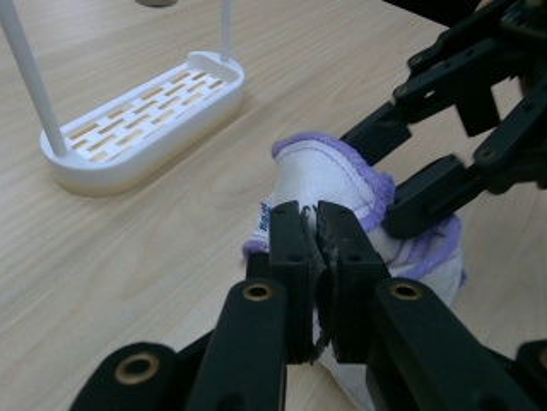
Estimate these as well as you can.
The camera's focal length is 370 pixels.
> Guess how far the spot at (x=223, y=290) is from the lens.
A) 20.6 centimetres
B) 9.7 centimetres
A)
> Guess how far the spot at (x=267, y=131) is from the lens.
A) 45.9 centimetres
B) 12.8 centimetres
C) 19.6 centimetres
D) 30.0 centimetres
D)
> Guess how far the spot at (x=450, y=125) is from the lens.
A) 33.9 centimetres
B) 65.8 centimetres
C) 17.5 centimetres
A)
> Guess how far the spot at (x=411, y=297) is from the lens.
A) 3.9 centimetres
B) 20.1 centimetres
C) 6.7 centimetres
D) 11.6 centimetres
C)
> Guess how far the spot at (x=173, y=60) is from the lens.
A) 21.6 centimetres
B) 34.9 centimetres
B)
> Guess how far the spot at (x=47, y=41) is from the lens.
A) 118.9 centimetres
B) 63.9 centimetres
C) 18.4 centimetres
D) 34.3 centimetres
D)
